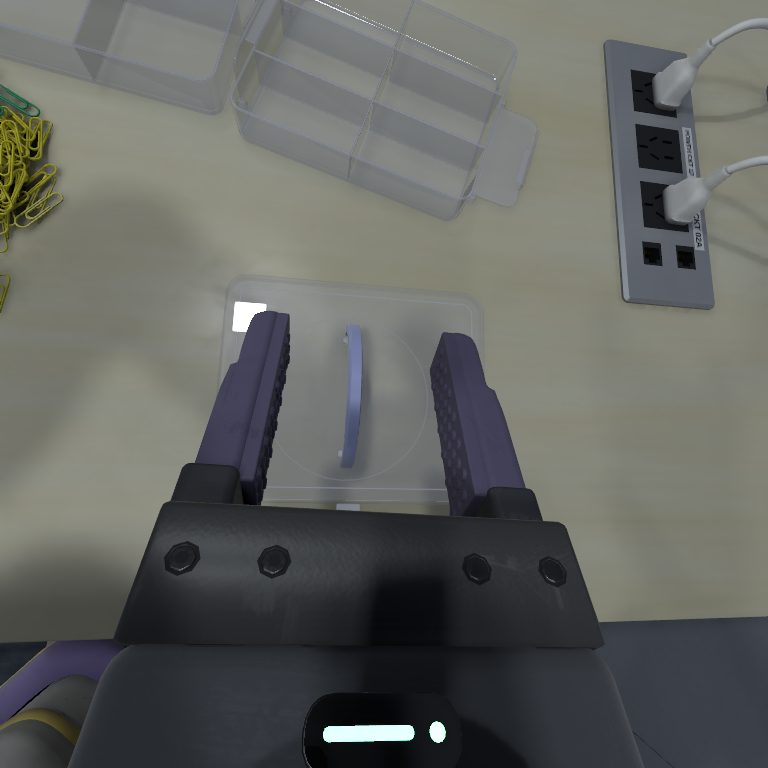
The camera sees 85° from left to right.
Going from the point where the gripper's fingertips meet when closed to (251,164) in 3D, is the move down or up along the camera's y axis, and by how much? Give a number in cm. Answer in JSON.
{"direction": "up", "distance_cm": 12.3}

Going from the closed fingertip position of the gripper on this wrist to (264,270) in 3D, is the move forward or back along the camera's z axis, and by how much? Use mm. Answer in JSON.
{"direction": "forward", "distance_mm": 119}

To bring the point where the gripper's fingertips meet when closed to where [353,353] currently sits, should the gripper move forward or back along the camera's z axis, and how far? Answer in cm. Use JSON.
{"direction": "forward", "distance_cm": 6.6}

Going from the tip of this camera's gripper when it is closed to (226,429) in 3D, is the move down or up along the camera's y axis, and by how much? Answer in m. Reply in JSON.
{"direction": "down", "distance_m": 0.022}

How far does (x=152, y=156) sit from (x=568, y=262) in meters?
0.269

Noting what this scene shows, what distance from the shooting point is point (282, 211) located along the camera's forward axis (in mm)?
256

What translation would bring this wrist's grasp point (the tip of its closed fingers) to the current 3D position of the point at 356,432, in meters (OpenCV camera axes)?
(-0.007, 0.035, 0.065)

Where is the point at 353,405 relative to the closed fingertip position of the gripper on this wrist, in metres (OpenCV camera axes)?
(-0.008, 0.022, 0.060)

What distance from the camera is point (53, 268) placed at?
23.0cm

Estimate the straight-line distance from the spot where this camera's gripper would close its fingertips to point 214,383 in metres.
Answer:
0.137

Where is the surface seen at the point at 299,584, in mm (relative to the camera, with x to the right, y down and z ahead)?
(-12, 29, 61)

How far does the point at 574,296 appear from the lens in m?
0.278

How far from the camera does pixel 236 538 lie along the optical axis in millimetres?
64

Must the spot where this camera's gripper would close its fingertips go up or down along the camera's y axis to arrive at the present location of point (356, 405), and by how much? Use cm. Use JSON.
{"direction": "down", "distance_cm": 2.2}

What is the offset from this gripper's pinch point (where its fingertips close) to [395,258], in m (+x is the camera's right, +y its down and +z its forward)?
(0.013, -0.066, 0.133)

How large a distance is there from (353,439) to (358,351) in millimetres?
41

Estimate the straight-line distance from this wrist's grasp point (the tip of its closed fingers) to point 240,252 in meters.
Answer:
0.156

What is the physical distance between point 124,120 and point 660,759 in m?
0.812

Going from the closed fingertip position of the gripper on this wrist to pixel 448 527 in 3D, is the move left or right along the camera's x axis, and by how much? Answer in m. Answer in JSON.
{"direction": "right", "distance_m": 0.017}

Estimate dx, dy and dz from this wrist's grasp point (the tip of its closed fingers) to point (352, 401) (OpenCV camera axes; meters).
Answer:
(-0.008, 0.021, 0.060)
